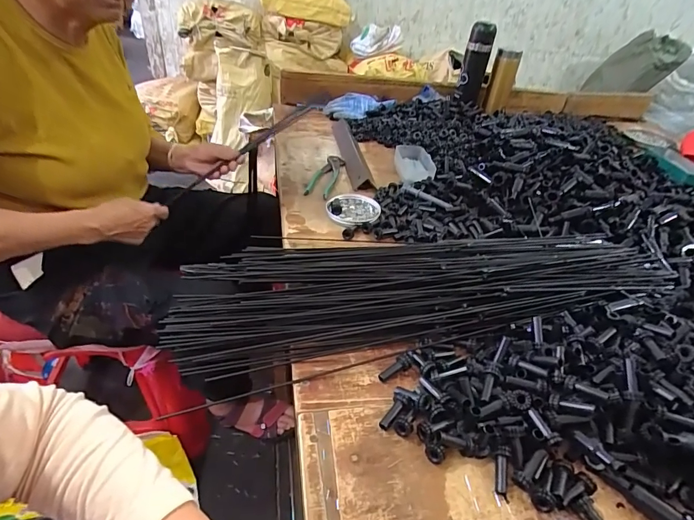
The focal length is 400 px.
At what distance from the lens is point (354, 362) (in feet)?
1.453

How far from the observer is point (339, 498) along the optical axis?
336 millimetres

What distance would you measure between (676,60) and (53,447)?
2698mm

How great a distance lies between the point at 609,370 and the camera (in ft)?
1.337

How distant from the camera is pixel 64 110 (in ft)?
2.070

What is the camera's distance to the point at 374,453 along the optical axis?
368 mm

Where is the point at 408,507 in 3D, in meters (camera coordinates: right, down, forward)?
(0.051, 0.205, 0.334)

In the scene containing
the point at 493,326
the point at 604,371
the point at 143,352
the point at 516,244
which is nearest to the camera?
the point at 604,371

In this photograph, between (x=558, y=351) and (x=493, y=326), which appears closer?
(x=558, y=351)

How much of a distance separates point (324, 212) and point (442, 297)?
10.68 inches

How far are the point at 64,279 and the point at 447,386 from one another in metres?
0.641

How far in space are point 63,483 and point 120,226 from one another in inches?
17.25

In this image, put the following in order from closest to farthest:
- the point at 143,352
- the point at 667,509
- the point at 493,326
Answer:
the point at 667,509
the point at 493,326
the point at 143,352

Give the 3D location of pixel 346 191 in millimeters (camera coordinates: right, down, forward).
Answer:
(0, -124, 729)

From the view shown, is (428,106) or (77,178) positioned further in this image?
(428,106)

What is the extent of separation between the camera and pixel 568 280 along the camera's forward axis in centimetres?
49.6

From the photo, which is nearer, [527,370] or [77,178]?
[527,370]

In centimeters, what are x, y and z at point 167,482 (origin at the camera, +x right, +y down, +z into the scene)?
(-13.8, 17.1, 31.0)

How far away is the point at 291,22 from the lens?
6.576 ft

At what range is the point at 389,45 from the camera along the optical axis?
6.599ft

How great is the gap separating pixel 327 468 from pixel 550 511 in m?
0.191

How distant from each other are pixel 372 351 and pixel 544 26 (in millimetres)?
2670

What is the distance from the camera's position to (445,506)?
338 millimetres
